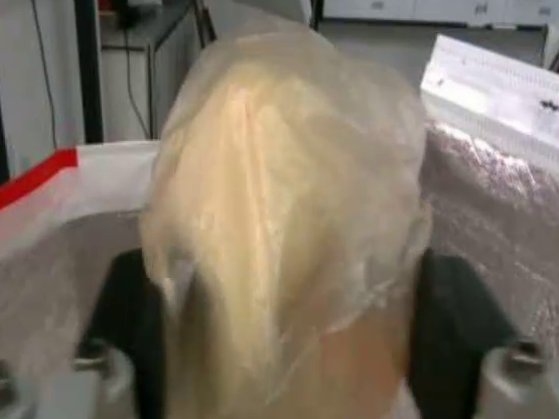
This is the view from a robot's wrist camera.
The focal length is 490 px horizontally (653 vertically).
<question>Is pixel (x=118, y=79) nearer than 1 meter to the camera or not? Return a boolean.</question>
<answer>false</answer>
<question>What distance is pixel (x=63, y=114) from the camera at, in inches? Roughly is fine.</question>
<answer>49 inches</answer>
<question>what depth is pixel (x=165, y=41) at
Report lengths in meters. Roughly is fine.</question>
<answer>2.12 meters</answer>
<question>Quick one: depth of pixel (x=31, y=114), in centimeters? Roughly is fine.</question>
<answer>109 centimeters</answer>
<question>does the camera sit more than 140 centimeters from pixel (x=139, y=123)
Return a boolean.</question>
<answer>true</answer>
